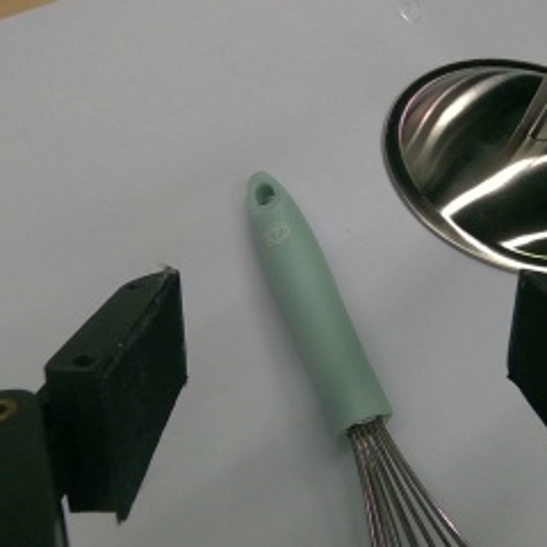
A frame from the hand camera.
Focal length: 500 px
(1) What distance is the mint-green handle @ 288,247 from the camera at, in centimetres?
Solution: About 20.2 cm
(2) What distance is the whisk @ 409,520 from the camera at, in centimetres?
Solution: About 16.4 cm
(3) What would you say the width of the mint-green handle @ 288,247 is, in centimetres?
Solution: About 2.2 cm
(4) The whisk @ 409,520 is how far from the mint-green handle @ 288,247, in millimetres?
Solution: About 108 mm
